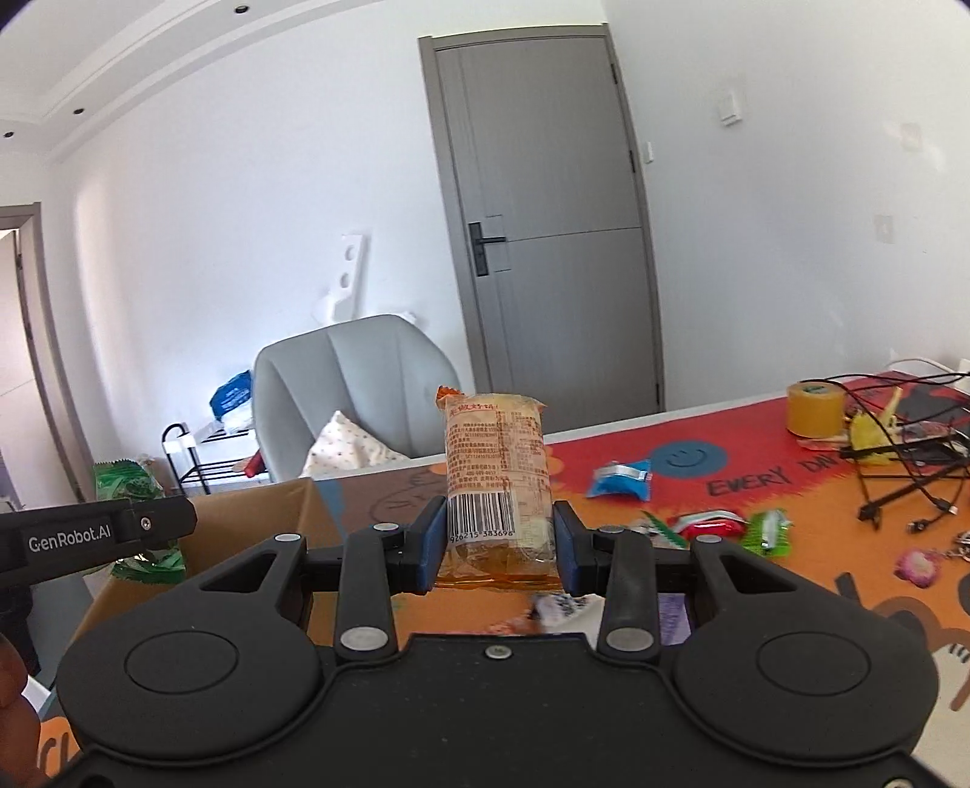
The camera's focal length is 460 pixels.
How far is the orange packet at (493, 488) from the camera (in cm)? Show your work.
True size ~ 3.2 cm
Edges: (447, 489), (551, 487)
Apparent size = sqrt((551 - 447)**2 + (489 - 487)**2) = 104 px
Depth = focal length * true size / apparent size = 460 * 3.2 / 104 = 14.2 cm
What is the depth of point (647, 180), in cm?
171.6
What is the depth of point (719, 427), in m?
0.53
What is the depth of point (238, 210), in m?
1.72
